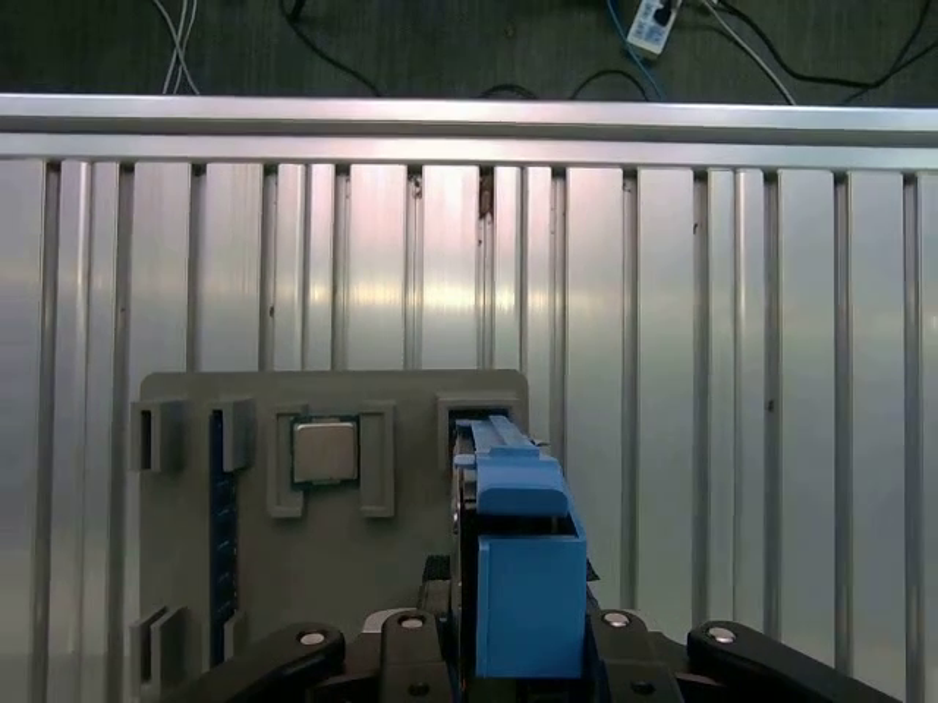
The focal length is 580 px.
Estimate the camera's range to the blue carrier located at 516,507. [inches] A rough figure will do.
4 inches.
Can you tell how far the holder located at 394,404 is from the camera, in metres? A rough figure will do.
I'd estimate 0.31 metres.
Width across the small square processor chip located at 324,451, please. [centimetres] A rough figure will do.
About 3 centimetres.
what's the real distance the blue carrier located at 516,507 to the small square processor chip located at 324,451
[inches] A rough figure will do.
Straight line: 8 inches.
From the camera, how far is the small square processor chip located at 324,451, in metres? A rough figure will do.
About 0.30 metres from the camera.
